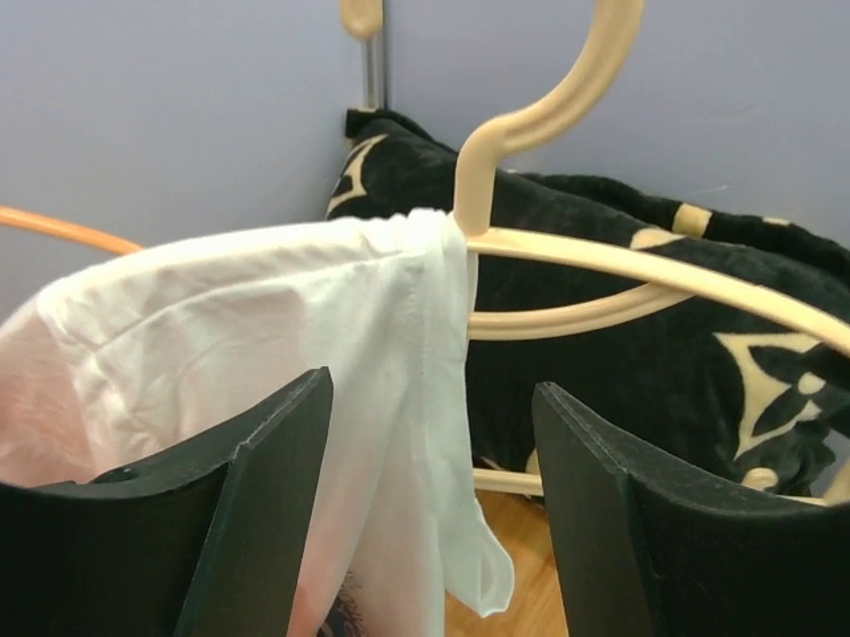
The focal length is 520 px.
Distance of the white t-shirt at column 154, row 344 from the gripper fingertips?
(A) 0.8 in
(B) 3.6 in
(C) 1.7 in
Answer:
(B) 3.6 in
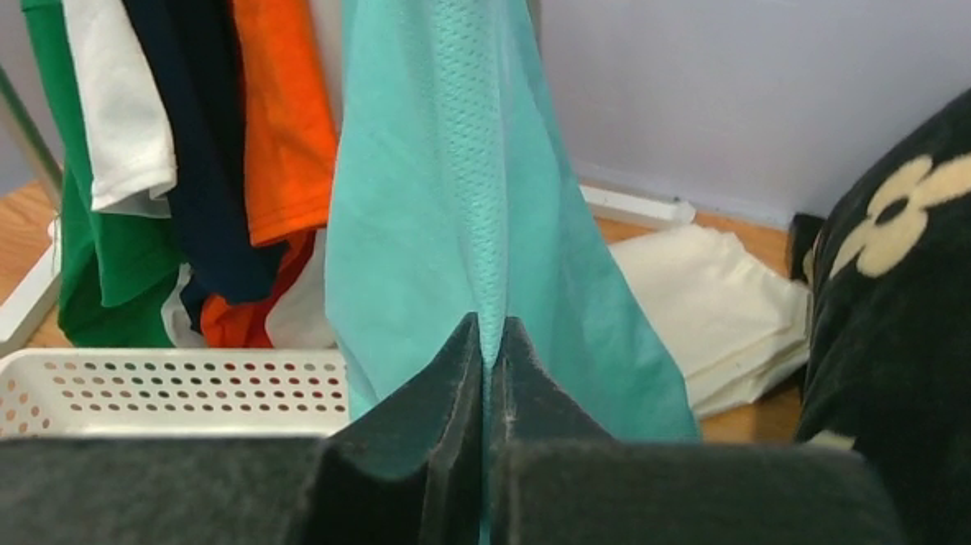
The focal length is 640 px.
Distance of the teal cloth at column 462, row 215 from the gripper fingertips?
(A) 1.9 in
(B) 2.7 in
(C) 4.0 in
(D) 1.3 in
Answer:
(D) 1.3 in
